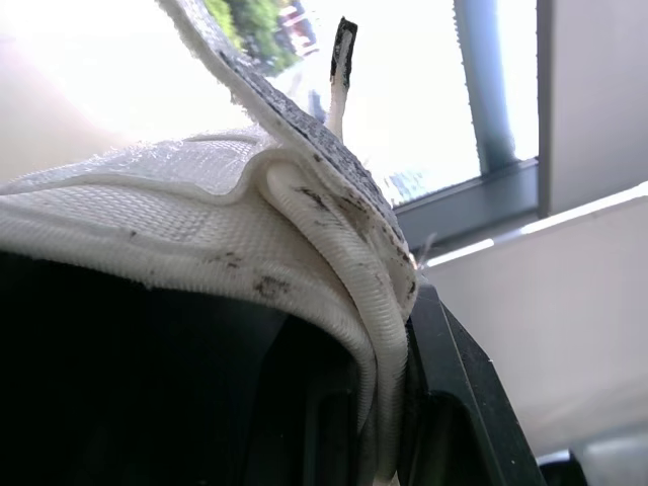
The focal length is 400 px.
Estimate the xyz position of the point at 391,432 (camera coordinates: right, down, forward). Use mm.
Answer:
(11, 33, 70)

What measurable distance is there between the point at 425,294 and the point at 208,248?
0.042m

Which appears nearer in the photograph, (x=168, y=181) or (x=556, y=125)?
(x=168, y=181)

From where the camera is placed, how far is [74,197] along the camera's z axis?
6.2 cm

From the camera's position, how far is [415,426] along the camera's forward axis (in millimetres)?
64

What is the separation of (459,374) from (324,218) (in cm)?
3.2

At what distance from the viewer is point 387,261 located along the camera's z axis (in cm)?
6.7

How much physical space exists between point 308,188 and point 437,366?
0.034 meters

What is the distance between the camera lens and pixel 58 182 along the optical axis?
2.62 inches

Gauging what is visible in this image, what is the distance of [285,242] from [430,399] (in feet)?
0.106

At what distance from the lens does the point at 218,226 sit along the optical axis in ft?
0.201

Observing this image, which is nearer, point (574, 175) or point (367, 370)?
point (367, 370)

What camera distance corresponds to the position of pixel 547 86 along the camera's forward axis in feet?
2.474

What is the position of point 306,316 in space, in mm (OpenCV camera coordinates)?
(-3, 11, 58)

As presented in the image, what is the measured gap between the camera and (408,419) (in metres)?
0.066

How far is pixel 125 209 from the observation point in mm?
61

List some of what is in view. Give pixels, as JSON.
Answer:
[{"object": "white mesh strap", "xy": [191, 201]}]
